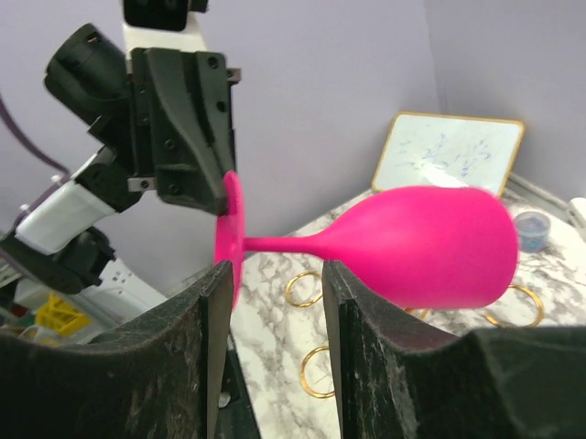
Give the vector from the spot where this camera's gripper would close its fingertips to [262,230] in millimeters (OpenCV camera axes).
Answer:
(-80, 8, 826)

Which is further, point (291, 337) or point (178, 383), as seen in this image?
point (291, 337)

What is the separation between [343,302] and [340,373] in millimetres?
20

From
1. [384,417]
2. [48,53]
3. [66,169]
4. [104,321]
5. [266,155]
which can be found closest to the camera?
[384,417]

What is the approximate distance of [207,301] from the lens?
98 millimetres

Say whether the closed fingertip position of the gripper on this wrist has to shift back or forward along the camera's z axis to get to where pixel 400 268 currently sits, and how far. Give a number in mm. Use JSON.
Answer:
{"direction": "forward", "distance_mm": 42}

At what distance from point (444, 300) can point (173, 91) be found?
207 millimetres

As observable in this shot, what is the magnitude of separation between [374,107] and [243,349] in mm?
645

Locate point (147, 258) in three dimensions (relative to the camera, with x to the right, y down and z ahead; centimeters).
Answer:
(-36.8, 9.3, 90.2)

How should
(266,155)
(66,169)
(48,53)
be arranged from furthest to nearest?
(266,155) → (66,169) → (48,53)

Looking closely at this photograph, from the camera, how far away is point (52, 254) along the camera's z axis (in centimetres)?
48.8

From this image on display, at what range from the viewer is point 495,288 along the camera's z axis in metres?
0.20

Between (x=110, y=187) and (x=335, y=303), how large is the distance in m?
0.34

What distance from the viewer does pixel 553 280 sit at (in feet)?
2.06

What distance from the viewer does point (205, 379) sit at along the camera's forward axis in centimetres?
9.2

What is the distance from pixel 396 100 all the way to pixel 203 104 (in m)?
0.77

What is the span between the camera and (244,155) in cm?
83.6

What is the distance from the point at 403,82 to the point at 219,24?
18.13 inches

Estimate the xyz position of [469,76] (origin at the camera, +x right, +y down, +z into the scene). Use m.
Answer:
(0.390, -0.324, 0.798)

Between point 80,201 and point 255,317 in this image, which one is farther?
point 255,317

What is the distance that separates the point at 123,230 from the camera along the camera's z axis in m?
0.83

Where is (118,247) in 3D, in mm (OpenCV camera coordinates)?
(-420, 63, 855)

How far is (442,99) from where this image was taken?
3.044 ft

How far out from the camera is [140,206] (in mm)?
817

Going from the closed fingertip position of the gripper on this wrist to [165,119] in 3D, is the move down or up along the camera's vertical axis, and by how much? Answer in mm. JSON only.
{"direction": "up", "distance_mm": 86}

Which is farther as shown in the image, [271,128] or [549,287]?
[271,128]

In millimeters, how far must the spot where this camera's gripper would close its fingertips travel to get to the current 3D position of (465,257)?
108
